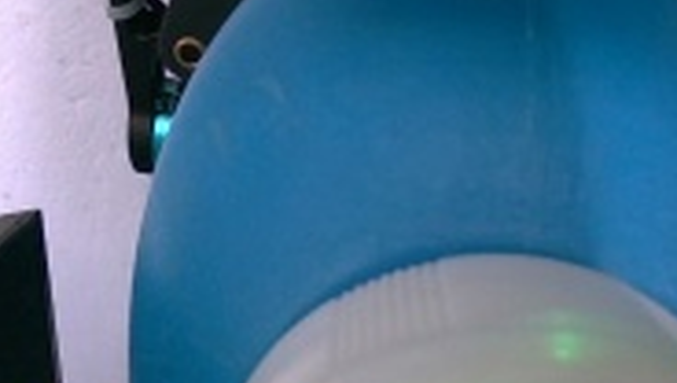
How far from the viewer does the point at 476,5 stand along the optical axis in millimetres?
72

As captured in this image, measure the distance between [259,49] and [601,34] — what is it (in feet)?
0.101

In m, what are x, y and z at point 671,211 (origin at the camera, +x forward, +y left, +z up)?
(0.070, -0.029, -0.002)

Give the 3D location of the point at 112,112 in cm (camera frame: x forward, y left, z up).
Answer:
(29.3, 8.3, 2.9)

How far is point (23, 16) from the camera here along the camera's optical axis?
0.284 metres

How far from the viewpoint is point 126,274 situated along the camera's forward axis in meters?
0.308

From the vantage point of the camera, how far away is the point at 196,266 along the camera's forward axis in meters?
0.072

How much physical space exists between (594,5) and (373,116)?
0.075 feet

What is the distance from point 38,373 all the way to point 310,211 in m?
0.050

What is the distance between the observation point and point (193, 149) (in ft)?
0.246

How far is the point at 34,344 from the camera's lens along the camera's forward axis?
97mm

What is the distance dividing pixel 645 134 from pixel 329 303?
0.103 ft

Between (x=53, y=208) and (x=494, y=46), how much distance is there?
0.262m

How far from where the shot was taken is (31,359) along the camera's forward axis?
0.315ft

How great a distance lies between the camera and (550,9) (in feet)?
0.236

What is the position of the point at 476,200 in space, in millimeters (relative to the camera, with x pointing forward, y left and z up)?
(66, -11, -1)

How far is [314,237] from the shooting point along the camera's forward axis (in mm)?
67

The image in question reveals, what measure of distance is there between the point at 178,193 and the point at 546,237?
0.110 ft
